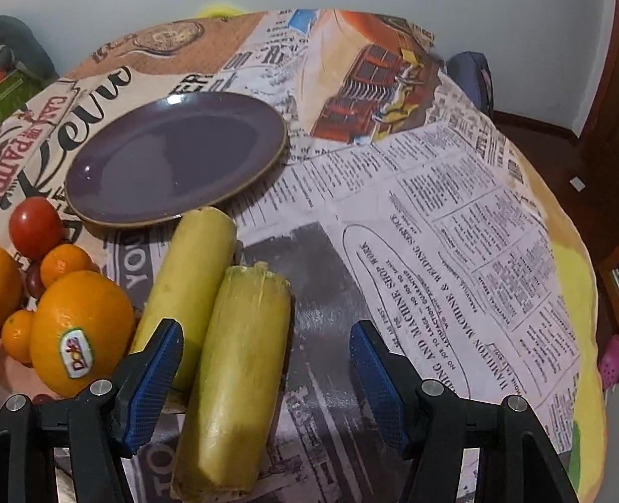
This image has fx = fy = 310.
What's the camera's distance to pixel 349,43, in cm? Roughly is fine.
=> 37 centimeters
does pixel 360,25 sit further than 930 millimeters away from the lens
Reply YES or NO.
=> NO
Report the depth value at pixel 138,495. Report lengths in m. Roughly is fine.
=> 0.09 meters
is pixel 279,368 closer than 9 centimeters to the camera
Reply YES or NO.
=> NO
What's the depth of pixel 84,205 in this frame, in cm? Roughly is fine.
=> 19 centimeters
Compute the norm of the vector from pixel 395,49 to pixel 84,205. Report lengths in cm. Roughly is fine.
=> 45 centimeters
